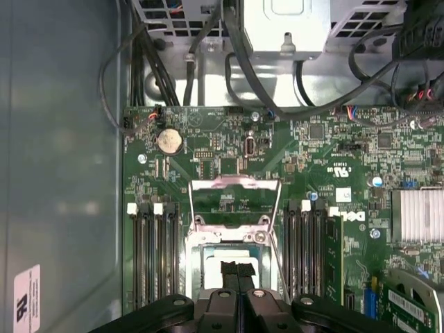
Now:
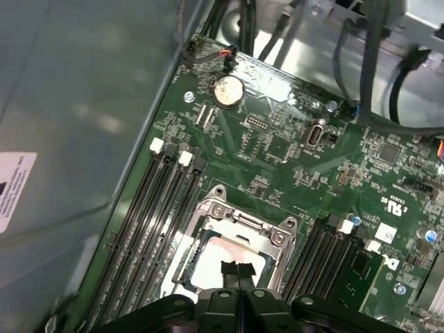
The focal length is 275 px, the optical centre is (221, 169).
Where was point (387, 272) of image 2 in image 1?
[359, 224]
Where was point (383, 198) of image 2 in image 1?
[328, 168]
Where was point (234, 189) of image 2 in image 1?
[208, 214]
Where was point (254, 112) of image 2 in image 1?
[197, 148]
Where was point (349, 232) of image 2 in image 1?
[309, 208]
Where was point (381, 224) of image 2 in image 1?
[337, 189]
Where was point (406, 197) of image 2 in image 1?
[345, 159]
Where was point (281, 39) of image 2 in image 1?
[195, 80]
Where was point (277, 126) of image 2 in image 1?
[220, 150]
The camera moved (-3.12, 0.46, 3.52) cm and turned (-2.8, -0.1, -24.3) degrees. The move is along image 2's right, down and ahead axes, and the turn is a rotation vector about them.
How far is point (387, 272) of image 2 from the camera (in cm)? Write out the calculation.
Same point in image 1: (359, 224)
Lens distortion: small
Corrected for the turn = (359, 224) rotated by (2.8, 0.1, 24.3) degrees = (326, 262)
Disparity in x = 326 - 387 = -61 px
Pixels from centre = 326 - 221 = 105 px
Depth = (focal length · move right - pixels from centre · move ahead) / disparity = (275 · (-3.12) - 105 · 3.52) / (-61) = (-858 - 369.6) / (-61) = -1227.6 / (-61) = 20.1 cm
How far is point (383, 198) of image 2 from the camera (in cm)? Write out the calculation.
Same point in image 1: (328, 168)
Lens distortion: small
Corrected for the turn = (328, 168) rotated by (2.8, 0.1, 24.3) degrees = (322, 199)
Disparity in x = 322 - 383 = -61 px
Pixels from centre = 322 - 221 = 101 px
Depth = (focal length · move right - pixels from centre · move ahead) / disparity = (275 · (-3.12) - 101 · 3.52) / (-61) = (-858 - 355.52) / (-61) = -1213.52 / (-61) = 19.9 cm
